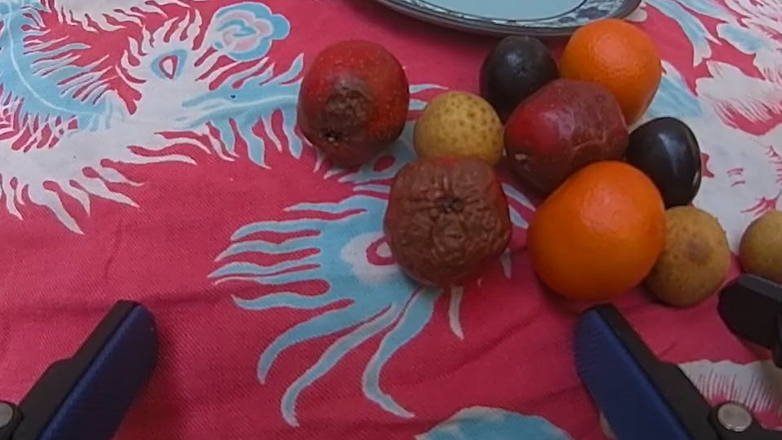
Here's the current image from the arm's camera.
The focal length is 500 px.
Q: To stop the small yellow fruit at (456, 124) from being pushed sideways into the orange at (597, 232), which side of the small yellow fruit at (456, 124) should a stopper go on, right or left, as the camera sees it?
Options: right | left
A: right
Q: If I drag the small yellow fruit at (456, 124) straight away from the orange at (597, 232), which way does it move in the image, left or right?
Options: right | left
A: left
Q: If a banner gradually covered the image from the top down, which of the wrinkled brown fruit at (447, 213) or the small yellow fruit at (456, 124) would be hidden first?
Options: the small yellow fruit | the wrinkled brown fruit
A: the small yellow fruit
